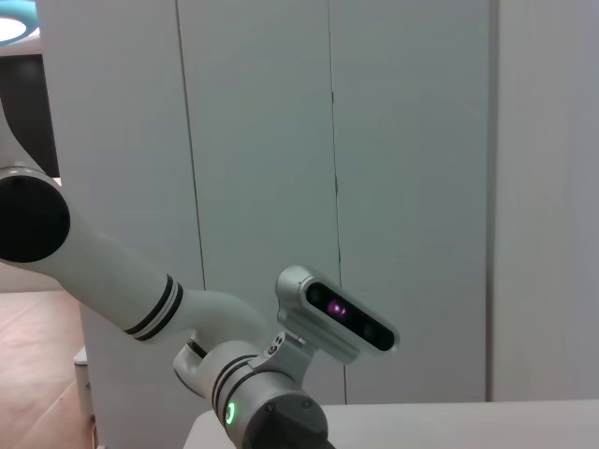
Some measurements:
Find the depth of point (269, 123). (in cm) 129.7cm, roughly.
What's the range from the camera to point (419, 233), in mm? It's roughly 1324mm from the lens.
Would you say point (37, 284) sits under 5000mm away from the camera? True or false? True
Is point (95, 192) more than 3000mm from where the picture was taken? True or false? False
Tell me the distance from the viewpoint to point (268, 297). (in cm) Around 145.2cm.
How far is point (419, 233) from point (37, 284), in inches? Around 122.0in.
